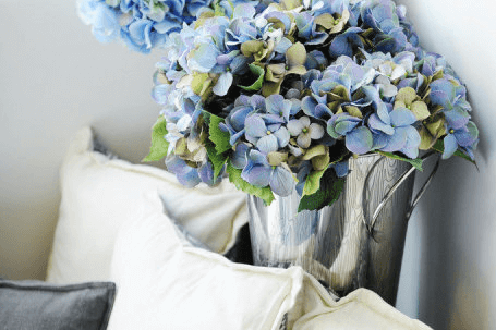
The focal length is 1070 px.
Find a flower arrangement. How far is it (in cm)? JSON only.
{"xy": [304, 94], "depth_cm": 135.9}
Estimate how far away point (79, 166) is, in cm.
187.1
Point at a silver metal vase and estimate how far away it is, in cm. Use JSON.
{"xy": [343, 229], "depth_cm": 150.2}
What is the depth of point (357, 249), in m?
1.52
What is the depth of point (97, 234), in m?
1.78
